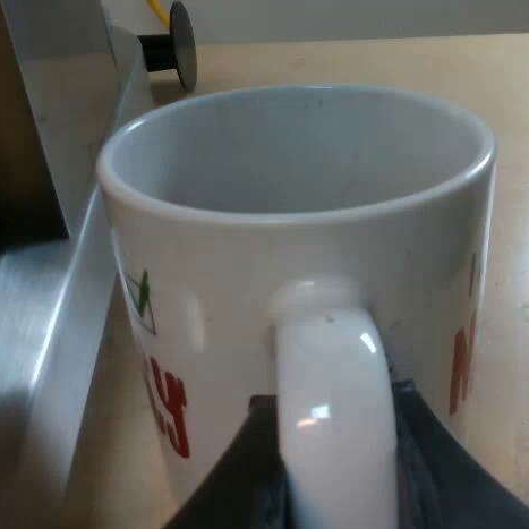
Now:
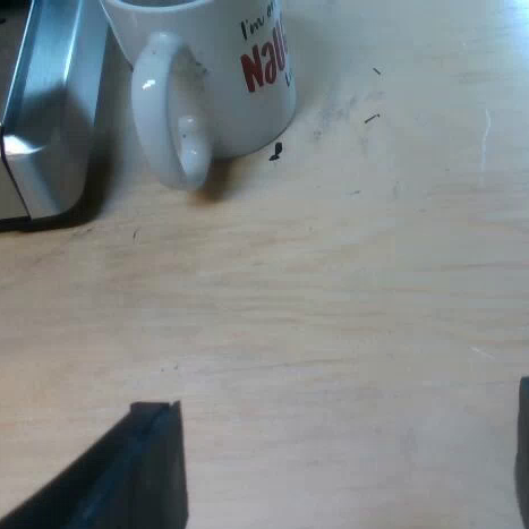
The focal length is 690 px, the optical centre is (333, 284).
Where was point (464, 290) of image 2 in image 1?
out of view
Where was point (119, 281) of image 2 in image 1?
out of view
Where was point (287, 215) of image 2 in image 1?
out of view
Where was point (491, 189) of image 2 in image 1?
out of view
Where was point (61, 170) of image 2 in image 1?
out of view
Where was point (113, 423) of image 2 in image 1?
out of view
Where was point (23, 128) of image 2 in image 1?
out of view
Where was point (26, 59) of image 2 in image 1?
out of view
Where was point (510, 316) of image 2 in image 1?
out of view
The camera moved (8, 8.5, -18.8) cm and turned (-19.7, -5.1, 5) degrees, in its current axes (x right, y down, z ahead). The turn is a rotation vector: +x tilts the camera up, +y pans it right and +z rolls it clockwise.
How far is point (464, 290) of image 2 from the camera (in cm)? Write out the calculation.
In image 1: out of view, so can't triangulate
Estimated depth: about 32.4 cm
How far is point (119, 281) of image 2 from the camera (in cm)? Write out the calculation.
In image 1: out of view, so can't triangulate
Estimated depth: about 34.5 cm
